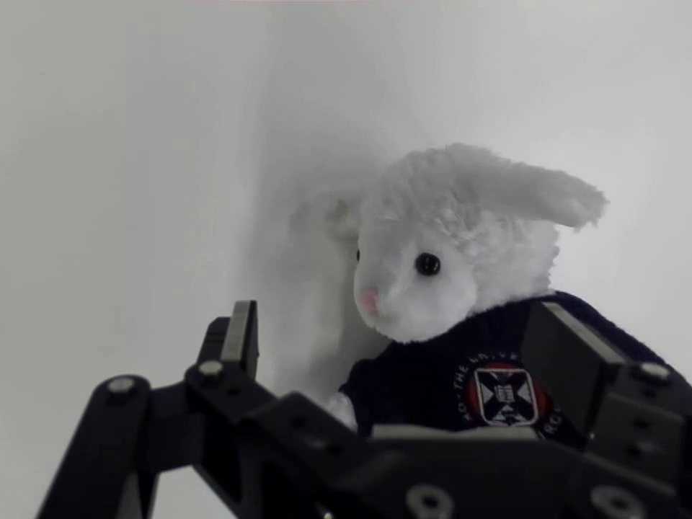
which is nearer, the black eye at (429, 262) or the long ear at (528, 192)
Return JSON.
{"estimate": "long ear"}

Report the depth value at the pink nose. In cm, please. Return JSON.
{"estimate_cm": 25.7}

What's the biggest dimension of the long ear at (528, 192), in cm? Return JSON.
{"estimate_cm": 7.4}

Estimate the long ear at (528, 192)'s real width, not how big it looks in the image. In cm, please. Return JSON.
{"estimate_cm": 2.4}

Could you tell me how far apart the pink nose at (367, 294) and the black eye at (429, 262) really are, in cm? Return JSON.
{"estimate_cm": 3.5}

